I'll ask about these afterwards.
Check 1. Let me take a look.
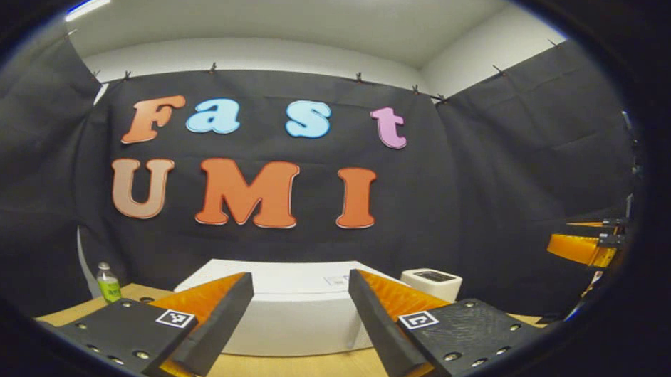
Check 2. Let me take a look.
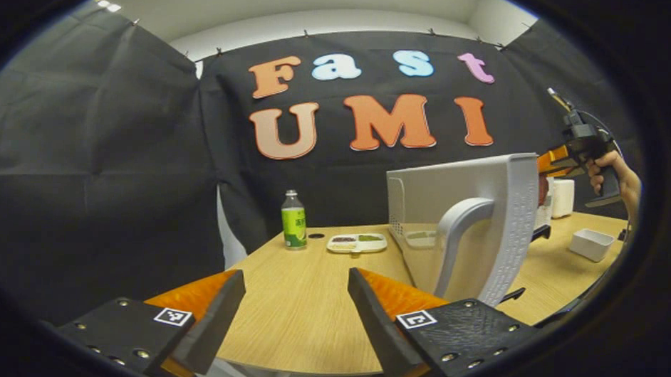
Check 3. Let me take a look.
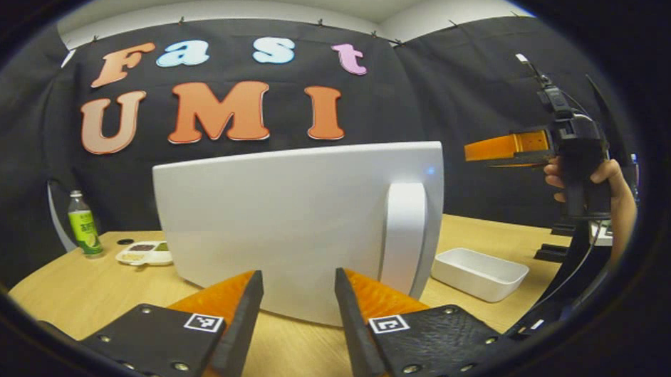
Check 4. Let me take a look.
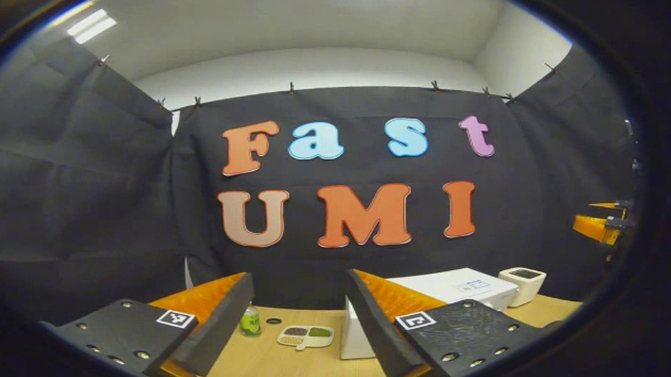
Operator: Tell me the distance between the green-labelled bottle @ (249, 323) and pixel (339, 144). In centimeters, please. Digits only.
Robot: 72.8
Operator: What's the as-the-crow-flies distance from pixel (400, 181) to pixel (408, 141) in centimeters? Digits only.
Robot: 16.8
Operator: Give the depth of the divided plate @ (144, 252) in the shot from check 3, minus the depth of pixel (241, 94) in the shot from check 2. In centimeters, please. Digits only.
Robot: -61.3
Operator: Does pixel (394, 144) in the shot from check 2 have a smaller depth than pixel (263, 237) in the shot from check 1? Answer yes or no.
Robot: No
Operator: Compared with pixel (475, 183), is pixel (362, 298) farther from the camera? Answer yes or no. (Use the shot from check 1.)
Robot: No
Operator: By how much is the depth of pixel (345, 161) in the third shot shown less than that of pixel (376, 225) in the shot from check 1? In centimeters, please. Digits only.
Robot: 59.2
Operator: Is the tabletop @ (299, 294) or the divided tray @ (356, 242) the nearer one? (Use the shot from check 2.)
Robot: tabletop
